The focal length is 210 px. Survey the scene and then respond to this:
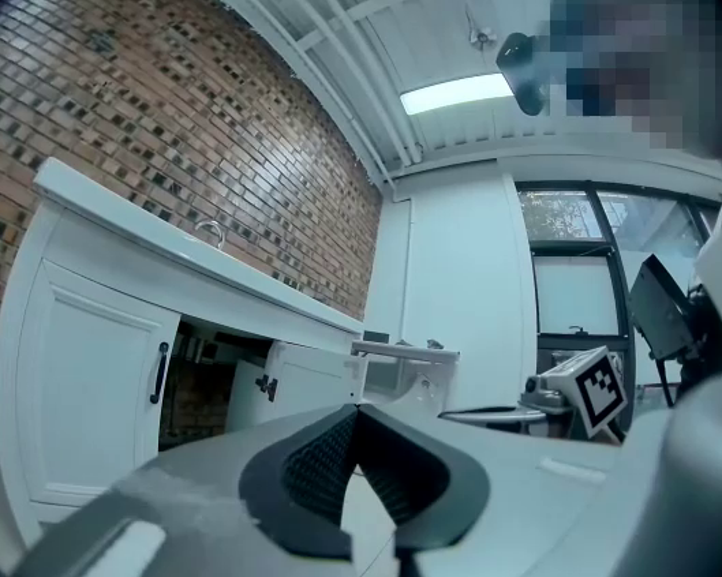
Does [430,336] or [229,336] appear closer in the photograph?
[229,336]

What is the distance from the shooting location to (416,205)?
2.029 metres

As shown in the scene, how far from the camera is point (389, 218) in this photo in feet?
6.969

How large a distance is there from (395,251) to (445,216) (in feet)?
1.919

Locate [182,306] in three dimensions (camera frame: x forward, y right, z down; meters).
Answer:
(0.336, -0.364, 0.033)

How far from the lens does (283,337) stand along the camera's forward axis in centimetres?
56.1

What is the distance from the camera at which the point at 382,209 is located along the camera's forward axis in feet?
7.291

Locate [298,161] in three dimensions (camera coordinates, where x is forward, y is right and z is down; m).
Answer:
(1.212, -0.404, -0.846)

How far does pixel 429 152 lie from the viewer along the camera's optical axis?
6.847ft

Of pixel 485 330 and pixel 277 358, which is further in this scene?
pixel 485 330

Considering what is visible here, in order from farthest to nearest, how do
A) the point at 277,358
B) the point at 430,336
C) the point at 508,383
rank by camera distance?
the point at 430,336
the point at 508,383
the point at 277,358

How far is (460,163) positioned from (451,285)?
4.609 feet

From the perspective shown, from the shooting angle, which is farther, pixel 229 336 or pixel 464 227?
pixel 464 227

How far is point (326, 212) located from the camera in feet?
4.761

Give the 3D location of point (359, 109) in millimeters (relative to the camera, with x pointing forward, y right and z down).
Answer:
(1686, 9, -1768)

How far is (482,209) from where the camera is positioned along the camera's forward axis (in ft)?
5.483

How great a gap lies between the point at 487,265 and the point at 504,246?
0.218 m

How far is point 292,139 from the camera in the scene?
1163 mm

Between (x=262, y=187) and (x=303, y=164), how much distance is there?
41.4 cm

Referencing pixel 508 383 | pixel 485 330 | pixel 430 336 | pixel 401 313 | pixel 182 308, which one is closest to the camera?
pixel 182 308

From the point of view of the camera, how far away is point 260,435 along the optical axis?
65 mm

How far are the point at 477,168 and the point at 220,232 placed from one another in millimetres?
2340

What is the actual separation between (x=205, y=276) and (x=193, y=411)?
0.697 meters
